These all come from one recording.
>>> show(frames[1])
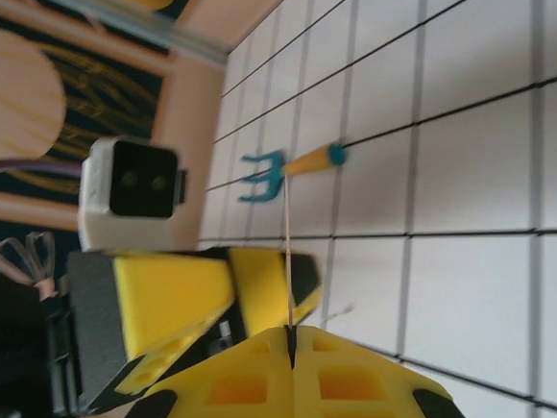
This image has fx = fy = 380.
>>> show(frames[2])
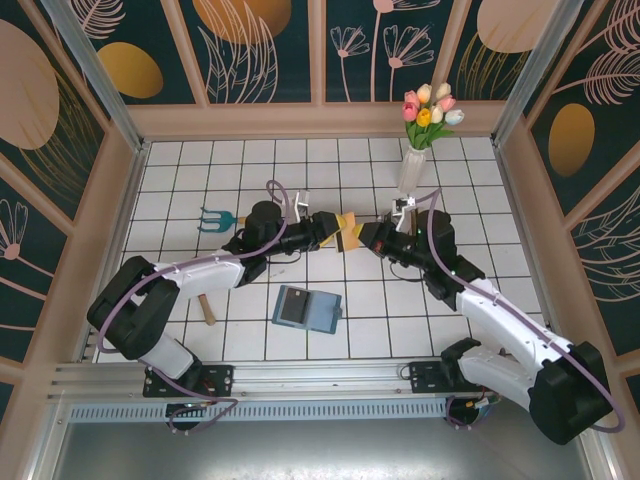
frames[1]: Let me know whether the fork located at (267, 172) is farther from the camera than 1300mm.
No.
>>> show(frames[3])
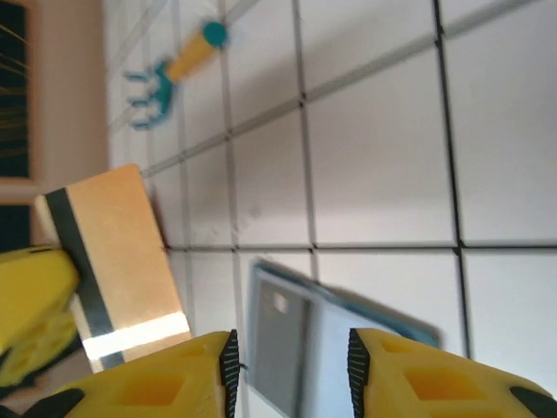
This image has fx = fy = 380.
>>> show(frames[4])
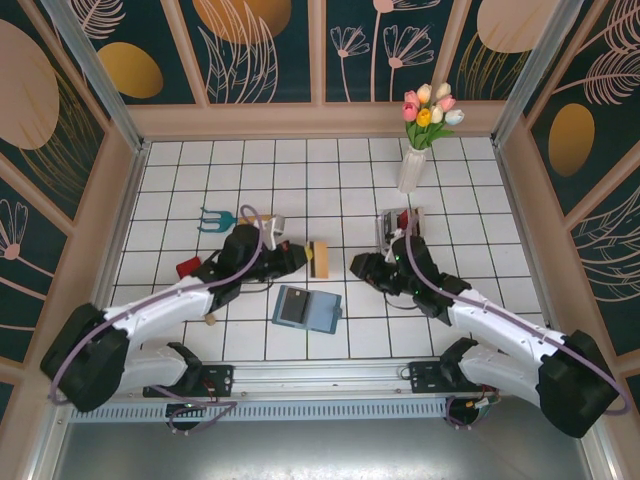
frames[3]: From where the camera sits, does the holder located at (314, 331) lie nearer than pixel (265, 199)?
Yes.
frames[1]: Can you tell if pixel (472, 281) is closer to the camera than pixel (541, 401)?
No.
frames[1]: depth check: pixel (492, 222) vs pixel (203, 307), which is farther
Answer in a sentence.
Ranking pixel (492, 222) and pixel (203, 307) by depth, the farther comes out as pixel (492, 222).
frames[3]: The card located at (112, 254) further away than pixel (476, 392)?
Yes.
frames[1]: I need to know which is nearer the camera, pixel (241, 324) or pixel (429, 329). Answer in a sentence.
Comparing how far pixel (241, 324) and pixel (429, 329) are from the camera, the nearer is pixel (241, 324).
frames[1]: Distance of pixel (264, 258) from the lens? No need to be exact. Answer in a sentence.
The camera depth at pixel (264, 258) is 197mm.
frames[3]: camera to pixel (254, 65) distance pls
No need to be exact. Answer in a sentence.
In camera coordinates, pixel (254, 65) has a depth of 302mm.
